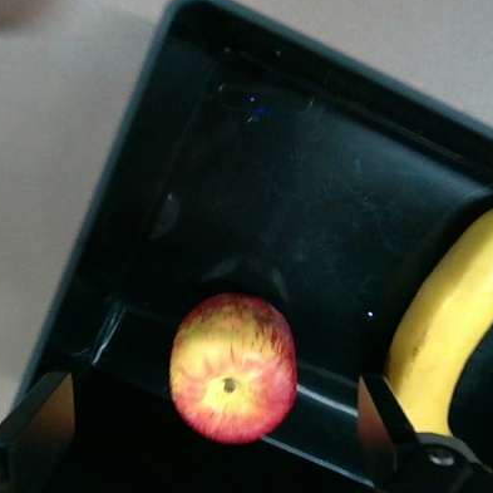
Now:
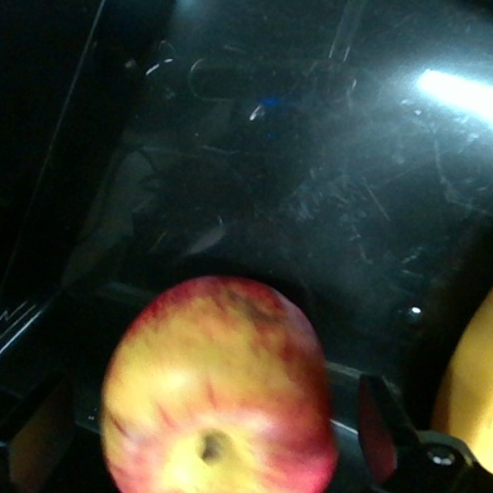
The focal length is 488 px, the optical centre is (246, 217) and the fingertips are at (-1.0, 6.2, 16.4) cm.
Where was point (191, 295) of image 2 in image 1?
[222, 303]
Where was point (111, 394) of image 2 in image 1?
[177, 354]
